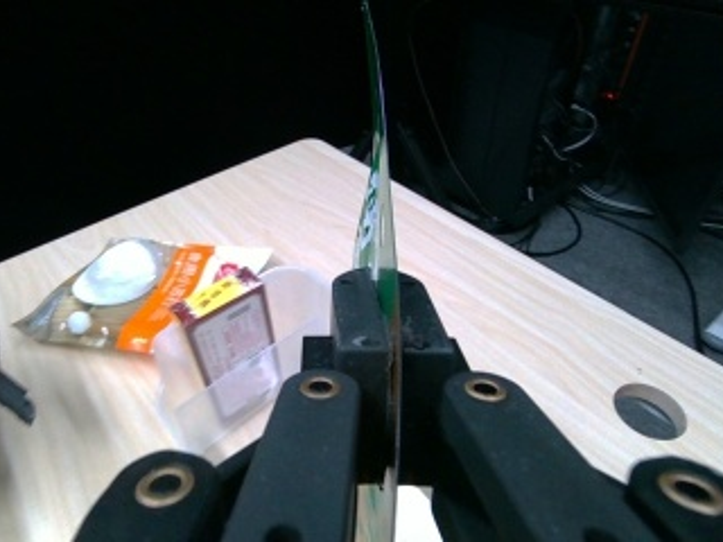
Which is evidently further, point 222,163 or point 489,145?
point 489,145

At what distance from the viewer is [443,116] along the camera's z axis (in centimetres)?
157.0

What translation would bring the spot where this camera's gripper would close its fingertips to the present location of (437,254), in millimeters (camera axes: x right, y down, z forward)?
(79, -25, 422)

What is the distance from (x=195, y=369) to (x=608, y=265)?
1.543m

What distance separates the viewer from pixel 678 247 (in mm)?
1471

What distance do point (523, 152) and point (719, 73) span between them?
0.480 metres

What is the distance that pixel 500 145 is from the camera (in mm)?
1490

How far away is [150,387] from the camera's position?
1.335 ft

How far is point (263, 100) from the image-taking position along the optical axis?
1.105 meters

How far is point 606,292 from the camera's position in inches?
59.13

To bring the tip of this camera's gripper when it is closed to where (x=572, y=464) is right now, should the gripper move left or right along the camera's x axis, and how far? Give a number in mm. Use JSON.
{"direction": "right", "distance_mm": 23}

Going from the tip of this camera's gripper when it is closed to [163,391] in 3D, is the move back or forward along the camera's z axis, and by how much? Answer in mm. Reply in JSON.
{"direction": "forward", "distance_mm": 233}

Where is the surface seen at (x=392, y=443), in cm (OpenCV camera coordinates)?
(0.5, 2.6, 7.6)

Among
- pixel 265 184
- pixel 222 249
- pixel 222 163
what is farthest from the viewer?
pixel 222 163

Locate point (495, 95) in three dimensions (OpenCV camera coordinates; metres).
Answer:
(0.376, -0.495, 1.416)

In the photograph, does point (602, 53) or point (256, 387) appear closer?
point (256, 387)

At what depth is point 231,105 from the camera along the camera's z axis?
40.99 inches

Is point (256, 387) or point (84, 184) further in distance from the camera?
point (84, 184)

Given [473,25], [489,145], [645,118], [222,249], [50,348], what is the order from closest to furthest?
[50,348] < [222,249] < [473,25] < [489,145] < [645,118]

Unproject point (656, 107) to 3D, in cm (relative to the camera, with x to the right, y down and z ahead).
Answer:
(90.5, -50.6, 157.8)

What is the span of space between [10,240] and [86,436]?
61.0 centimetres

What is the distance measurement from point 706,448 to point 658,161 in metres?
1.452

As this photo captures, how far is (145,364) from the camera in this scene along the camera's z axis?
0.425 metres

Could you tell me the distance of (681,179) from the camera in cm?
146.2

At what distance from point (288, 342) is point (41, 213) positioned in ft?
2.286

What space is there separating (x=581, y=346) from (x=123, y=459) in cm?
38.8

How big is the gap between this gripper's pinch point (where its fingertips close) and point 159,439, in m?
0.327
